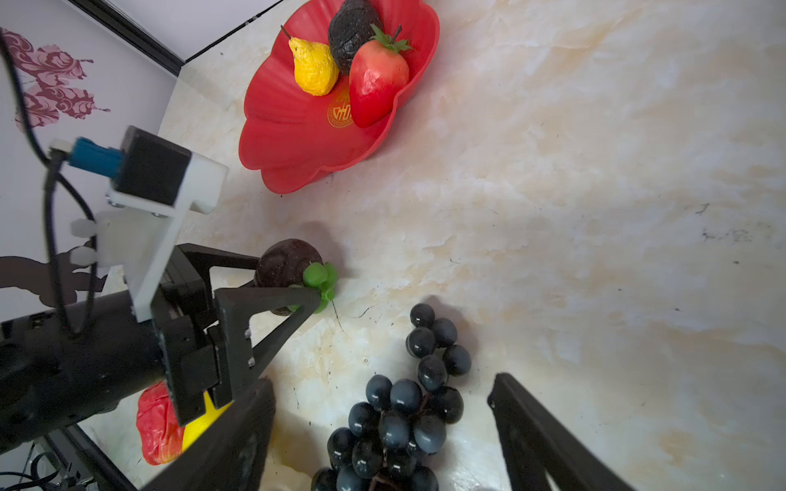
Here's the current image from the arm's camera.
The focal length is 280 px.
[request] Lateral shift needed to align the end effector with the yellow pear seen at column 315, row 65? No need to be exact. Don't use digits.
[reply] Eight centimetres to the left
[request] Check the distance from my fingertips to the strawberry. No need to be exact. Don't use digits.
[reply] Twenty-four centimetres
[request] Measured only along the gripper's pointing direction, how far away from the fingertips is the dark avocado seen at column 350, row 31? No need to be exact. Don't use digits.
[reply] Twenty-seven centimetres
